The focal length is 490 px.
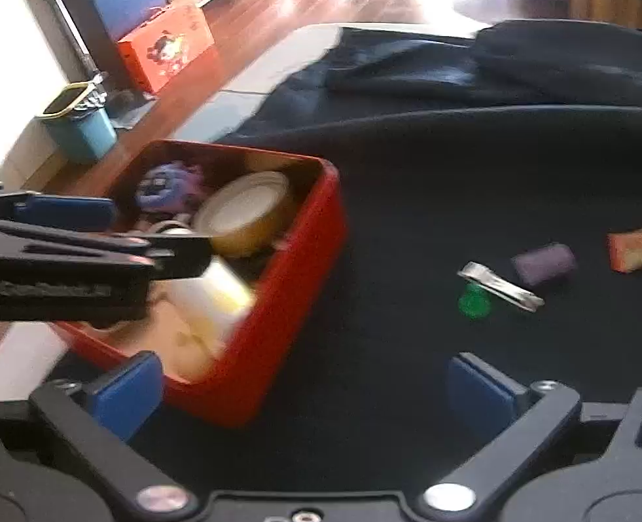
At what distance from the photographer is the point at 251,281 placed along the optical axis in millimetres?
339

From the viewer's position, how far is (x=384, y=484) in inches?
9.81

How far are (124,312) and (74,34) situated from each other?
7.299 feet

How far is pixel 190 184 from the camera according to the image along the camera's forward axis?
37.7cm

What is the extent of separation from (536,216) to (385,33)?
31.9 centimetres

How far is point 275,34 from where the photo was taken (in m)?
2.355

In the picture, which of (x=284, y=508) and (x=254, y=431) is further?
(x=254, y=431)

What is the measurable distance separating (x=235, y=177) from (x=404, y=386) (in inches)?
8.39

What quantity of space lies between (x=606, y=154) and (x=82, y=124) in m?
1.896

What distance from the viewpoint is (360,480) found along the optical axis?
0.832ft

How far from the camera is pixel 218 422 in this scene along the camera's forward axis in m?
0.276

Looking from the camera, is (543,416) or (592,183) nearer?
(543,416)

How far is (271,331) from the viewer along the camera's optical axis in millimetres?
290

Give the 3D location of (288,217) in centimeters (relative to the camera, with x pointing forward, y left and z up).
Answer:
(34.2, 2.3, 3.0)

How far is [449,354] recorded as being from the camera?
29.2 centimetres

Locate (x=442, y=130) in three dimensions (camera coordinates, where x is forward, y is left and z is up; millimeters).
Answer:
(363, -95, 101)
